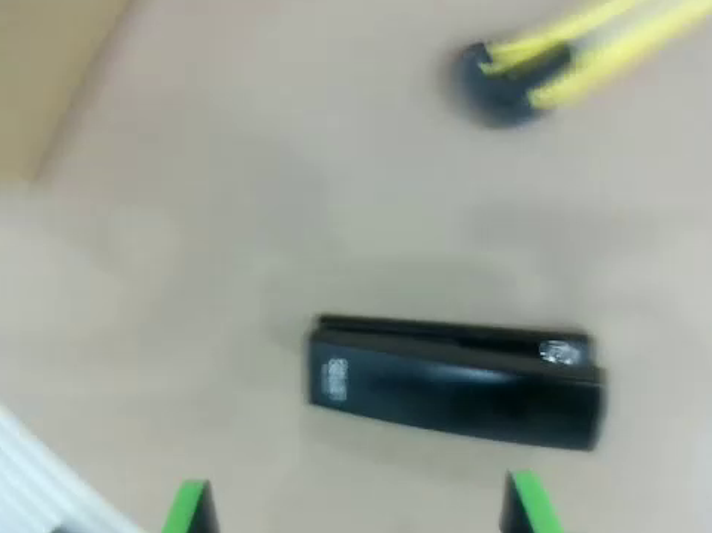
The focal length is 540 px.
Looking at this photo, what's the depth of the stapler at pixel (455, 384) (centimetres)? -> 18.8cm from the camera.
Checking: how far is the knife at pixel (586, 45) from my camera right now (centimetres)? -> Roughly 18.2cm.
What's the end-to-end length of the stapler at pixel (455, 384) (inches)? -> About 4.4in.
